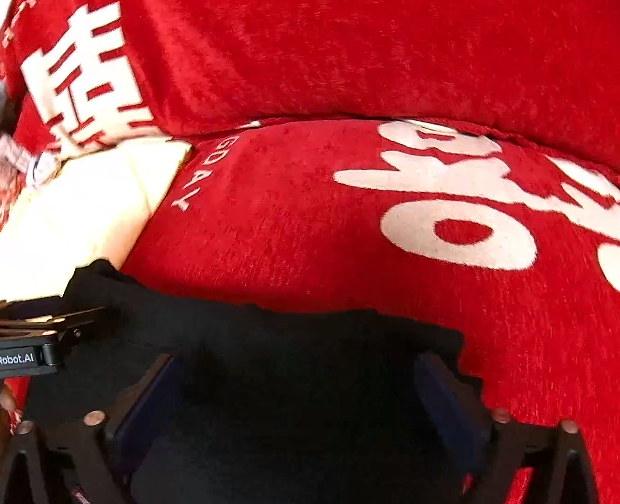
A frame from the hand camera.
Distance from the point at column 316, row 76 to the point at column 215, row 367 (inches)?

About 10.5 inches.

What distance separates the point at column 215, row 367 from the camera (inches)?

About 5.3 inches.

What's the distance to the point at column 321, row 255 from the camera position (inches)?

About 7.7 inches.

What's the distance to the point at column 324, row 98 from the camera position (inches)?

About 10.8 inches.

How much distance lies between the point at column 324, row 98 and the point at column 461, row 182, point to point (inches)?

About 6.4 inches.

Determine whether the point at column 461, row 182 or the point at column 316, row 76 is closer to the camera.

The point at column 461, row 182.

What is the distance between the point at column 477, row 82 and the point at column 321, row 255, measured point to point (inches)?

About 8.5 inches.

Depth comparison between the point at column 88, row 316 and the point at column 477, row 82: which is farther?

The point at column 477, row 82.

